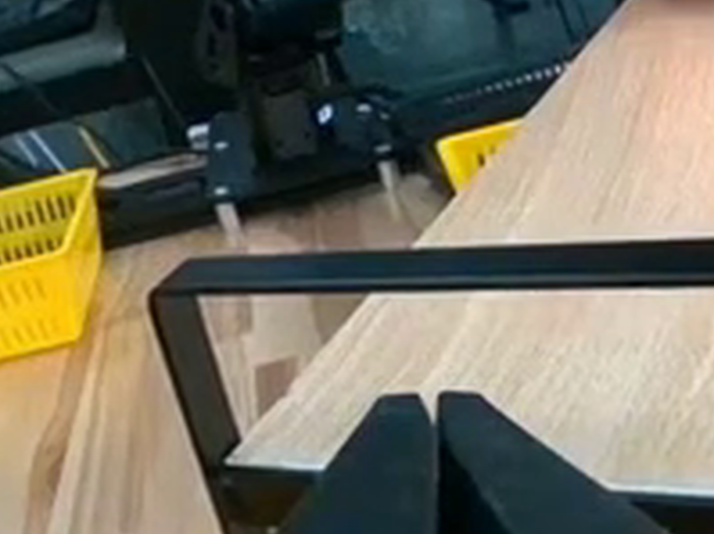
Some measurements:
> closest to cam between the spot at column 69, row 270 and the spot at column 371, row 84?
spot at column 69, row 270
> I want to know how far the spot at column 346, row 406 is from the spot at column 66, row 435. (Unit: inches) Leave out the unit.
14.7
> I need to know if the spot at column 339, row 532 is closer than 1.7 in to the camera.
No.
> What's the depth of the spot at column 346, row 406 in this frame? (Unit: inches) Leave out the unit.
7.7
